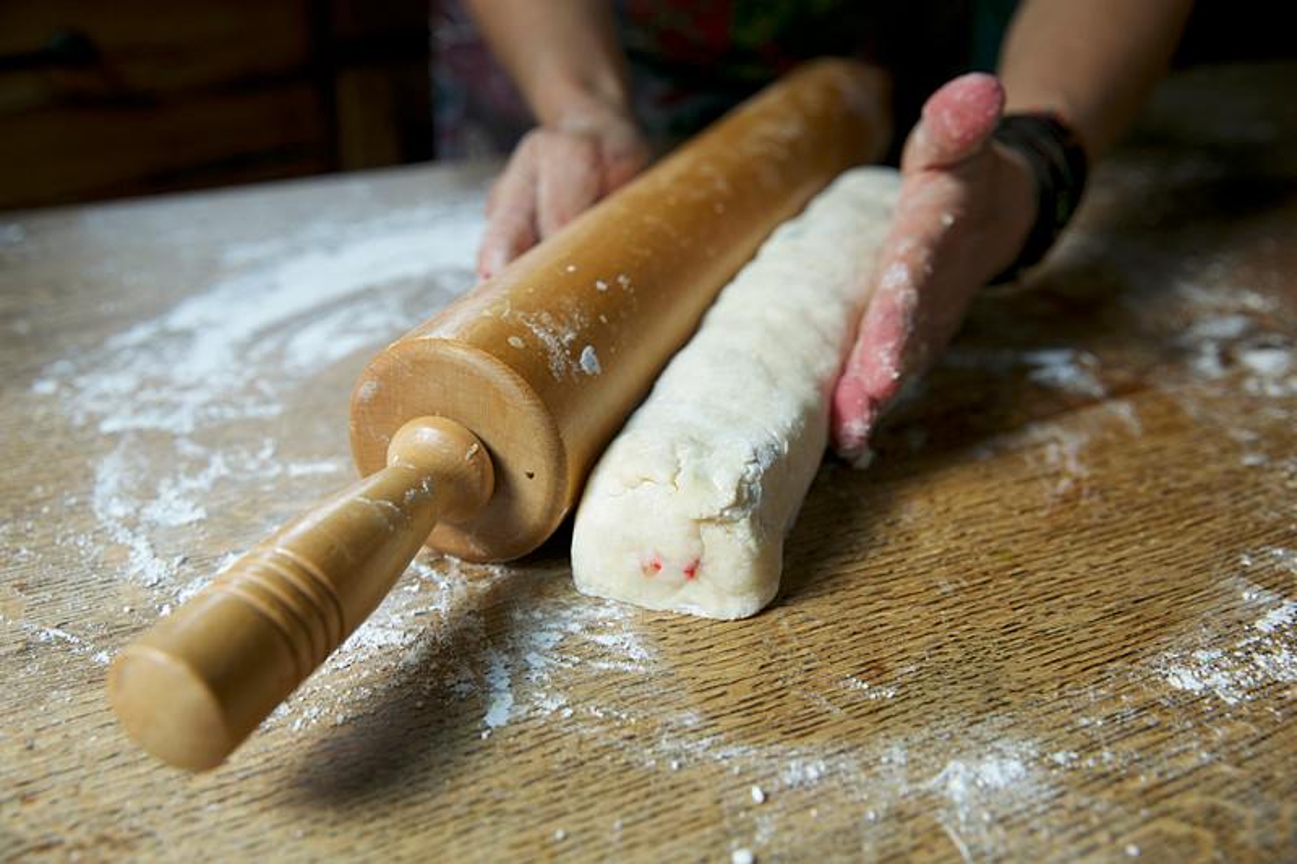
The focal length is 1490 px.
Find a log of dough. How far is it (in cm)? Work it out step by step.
Position in the image: (735, 420)
Opposite edges: (637, 602), (874, 167)
Apparent span = sqrt((874 - 637)**2 + (602 - 167)**2) = 495 px
Actual span ~ 16.4 cm
Depth = focal length * actual span / apparent span = 1490 * 16.4 / 495 = 49.4 cm
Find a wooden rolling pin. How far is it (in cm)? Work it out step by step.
Position in the image: (498, 410)
Opposite edges: (141, 741), (861, 67)
Apparent span = sqrt((861 - 141)**2 + (741 - 67)**2) = 986 px
Actual span ~ 31.6 cm
Depth = focal length * actual span / apparent span = 1490 * 31.6 / 986 = 47.8 cm
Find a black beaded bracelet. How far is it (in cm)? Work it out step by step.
Position in the image: (1049, 177)
Opposite edges: (1038, 261), (1046, 114)
Apparent span = sqrt((1046 - 1038)**2 + (261 - 114)**2) = 147 px
Actual span ~ 6.5 cm
Depth = focal length * actual span / apparent span = 1490 * 6.5 / 147 = 65.9 cm
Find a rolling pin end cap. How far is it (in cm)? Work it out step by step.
Position in the image: (169, 709)
Opposite edges: (117, 655), (219, 764)
Apparent span = sqrt((219 - 117)**2 + (764 - 655)**2) = 149 px
Actual span ~ 3.9 cm
Depth = focal length * actual span / apparent span = 1490 * 3.9 / 149 = 39.0 cm
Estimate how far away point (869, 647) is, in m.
0.470
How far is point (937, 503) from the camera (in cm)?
54.0
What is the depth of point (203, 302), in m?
0.698
